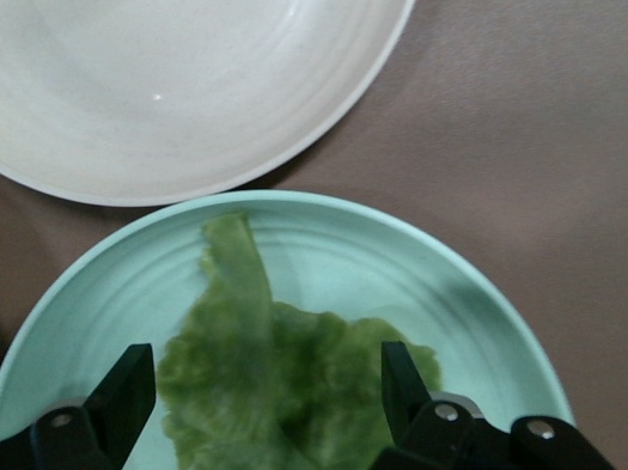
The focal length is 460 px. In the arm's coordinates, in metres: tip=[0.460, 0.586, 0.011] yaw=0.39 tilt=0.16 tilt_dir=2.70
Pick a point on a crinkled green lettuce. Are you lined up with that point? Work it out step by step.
Crinkled green lettuce: pixel (269, 384)
Where the gripper would land: (267, 354)
Error right in the picture ≈ 0.002 m
Error up in the picture ≈ -0.007 m
Picture right, in the arm's axes = (cos(yaw), sin(yaw)) = (cos(0.39), sin(0.39)) = (0.925, 0.380)
Picture up, in the arm's axes = (-sin(yaw), cos(yaw)) = (-0.380, 0.925)
Move = error right × picture right + error up × picture up = 0.002 × (0.925, 0.380) + (-0.007) × (-0.380, 0.925) = (0.005, -0.006) m
Target = tip + move = (0.460, 0.586) + (0.005, -0.006) = (0.465, 0.580) m
Distance to move = √(0.005² + (-0.006)²) = 0.008 m
Lined up (within 0.02 m)? 0.008 < 0.02, so yes
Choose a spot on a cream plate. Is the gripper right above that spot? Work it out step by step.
Cream plate: pixel (123, 52)
Where the gripper would land: (267, 354)
Error right in the picture ≈ -0.052 m
Error up in the picture ≈ 0.110 m
Picture right, in the arm's axes = (cos(yaw), sin(yaw)) = (cos(0.39), sin(0.39)) = (0.925, 0.380)
Picture up, in the arm's axes = (-sin(yaw), cos(yaw)) = (-0.380, 0.925)
Move = error right × picture right + error up × picture up = -0.052 × (0.925, 0.380) + 0.110 × (-0.380, 0.925) = (-0.090, 0.082) m
Target = tip + move = (0.460, 0.586) + (-0.090, 0.082) = (0.370, 0.668) m
Distance to move = √((-0.090)² + 0.082²) = 0.122 m
Lined up (within 0.02 m)? 0.122 ≥ 0.02, so no
